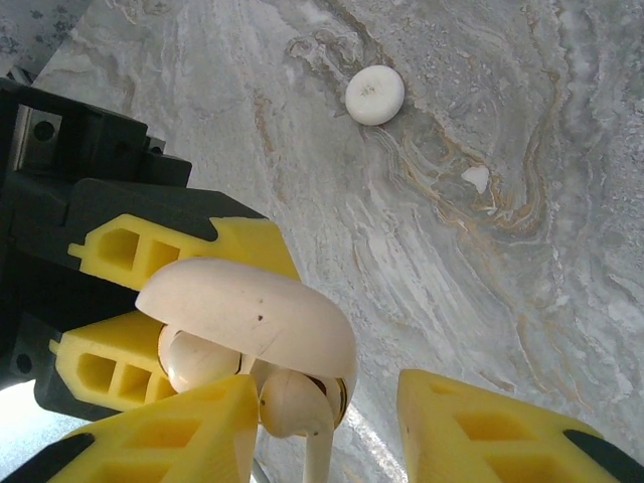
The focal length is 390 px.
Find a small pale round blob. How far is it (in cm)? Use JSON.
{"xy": [374, 96], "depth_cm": 31.7}
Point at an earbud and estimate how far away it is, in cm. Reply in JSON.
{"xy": [294, 407], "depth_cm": 8.8}
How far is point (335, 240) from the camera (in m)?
0.334
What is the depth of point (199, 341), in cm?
9.7
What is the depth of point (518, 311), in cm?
27.4
